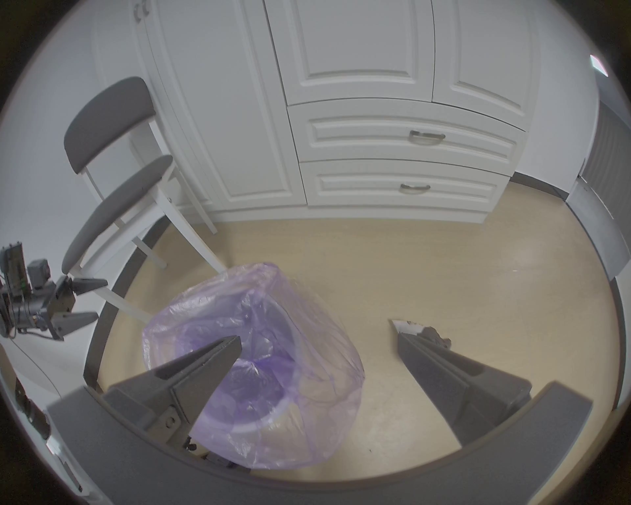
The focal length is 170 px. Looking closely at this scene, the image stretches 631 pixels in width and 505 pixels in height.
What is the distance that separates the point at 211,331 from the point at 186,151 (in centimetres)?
65.6

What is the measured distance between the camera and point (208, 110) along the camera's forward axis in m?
0.38

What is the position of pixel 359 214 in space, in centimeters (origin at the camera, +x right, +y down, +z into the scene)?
(18.3, -15.8, 68.1)

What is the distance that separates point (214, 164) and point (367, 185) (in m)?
0.58

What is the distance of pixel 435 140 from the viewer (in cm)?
37.9

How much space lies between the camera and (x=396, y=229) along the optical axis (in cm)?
63.3

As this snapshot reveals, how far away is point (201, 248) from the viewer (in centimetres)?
40.8

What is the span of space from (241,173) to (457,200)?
82.6 centimetres

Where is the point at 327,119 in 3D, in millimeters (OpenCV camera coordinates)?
(34, -369, 399)

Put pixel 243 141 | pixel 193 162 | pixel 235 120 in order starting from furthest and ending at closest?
pixel 193 162
pixel 243 141
pixel 235 120

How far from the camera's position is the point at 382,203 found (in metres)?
0.60

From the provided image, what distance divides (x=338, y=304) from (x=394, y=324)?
6.68 inches

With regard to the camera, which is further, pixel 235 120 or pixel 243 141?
pixel 243 141

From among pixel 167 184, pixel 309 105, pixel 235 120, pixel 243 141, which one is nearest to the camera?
pixel 309 105

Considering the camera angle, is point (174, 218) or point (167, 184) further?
point (167, 184)

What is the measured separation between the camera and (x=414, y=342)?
0.243ft

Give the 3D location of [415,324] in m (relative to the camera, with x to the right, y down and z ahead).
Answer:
(0.248, 0.178, 0.367)

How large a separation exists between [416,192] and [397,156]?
0.16m

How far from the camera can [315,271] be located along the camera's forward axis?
57.4cm

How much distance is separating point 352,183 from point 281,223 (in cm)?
35.8

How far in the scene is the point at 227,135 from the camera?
1.495 ft

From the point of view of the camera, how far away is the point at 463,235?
1.852 feet

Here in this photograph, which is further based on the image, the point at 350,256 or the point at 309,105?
the point at 350,256
